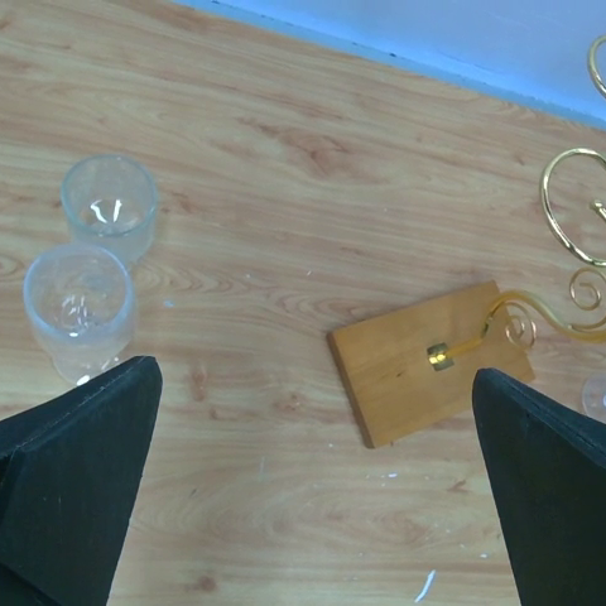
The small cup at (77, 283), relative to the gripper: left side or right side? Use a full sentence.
To bring the tool in line with the small cup at (77, 283), nudge it left.
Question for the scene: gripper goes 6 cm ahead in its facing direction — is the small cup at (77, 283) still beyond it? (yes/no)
Yes.
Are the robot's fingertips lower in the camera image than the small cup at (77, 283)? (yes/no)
Yes.
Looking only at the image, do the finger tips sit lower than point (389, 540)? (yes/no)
No.
